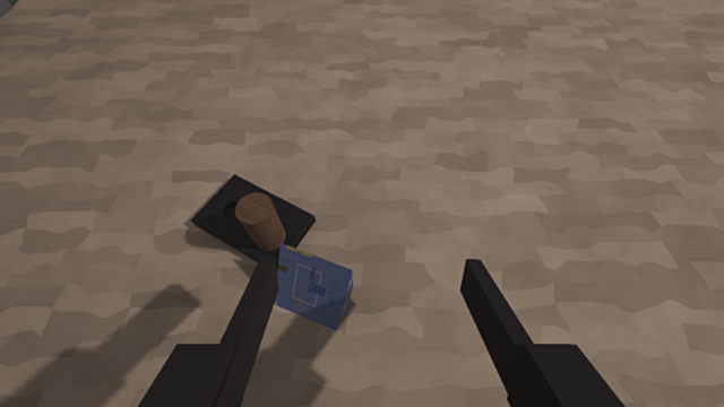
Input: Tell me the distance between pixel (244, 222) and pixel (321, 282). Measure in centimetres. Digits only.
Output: 6
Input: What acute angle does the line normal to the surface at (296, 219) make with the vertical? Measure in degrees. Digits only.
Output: 0
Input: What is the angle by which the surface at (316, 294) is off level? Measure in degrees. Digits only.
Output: 55
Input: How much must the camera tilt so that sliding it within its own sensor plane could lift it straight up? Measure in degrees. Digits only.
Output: 59
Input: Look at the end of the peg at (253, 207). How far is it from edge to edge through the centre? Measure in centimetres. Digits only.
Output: 2
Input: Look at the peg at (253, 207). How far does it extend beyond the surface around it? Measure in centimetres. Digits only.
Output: 4
